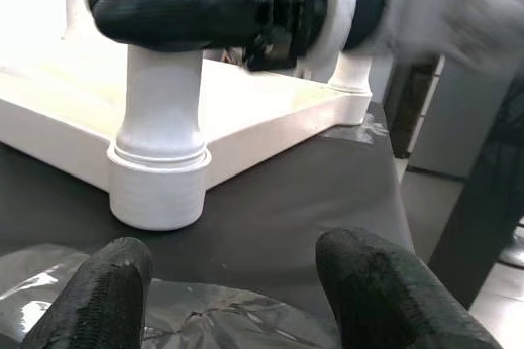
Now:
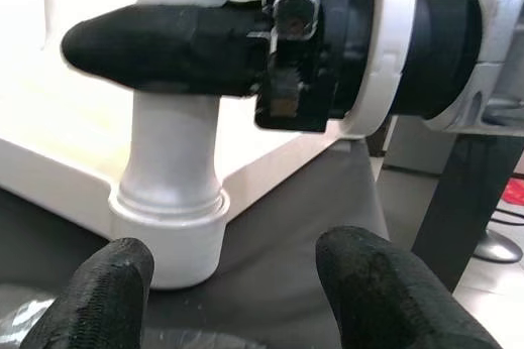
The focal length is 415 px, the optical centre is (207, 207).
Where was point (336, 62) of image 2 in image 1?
moved
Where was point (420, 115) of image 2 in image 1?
moved
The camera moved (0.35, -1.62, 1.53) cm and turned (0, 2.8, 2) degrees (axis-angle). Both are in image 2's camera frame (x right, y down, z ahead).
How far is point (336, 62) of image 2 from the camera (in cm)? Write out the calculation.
Match in image 1: it moved, so can't triangulate
Estimated depth ≈ 13.4 cm
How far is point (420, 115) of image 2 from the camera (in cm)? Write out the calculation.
Match in image 1: it moved, so can't triangulate
Estimated depth ≈ 15.9 cm
